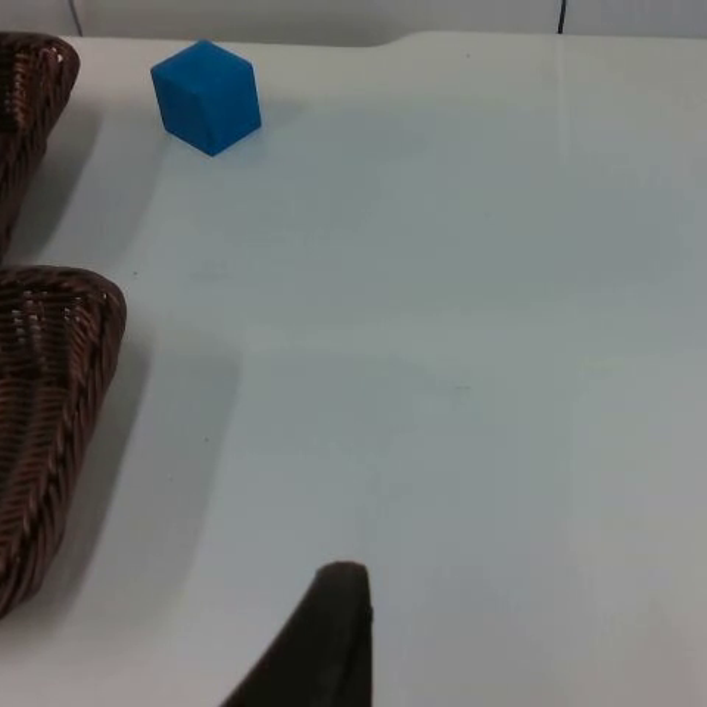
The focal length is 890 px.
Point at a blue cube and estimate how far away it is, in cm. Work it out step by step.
Pixel: (205, 96)
Opposite edges: (163, 122), (253, 73)
Span in pixels = sqrt((253 - 163)**2 + (122 - 73)**2) = 102 px
Physical span ~ 7.4 cm
Distance from the camera = focal length * physical span / span in pixels = 890 * 7.4 / 102 = 64.6 cm
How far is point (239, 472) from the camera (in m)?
0.458
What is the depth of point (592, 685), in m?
0.388
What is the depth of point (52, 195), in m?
0.599
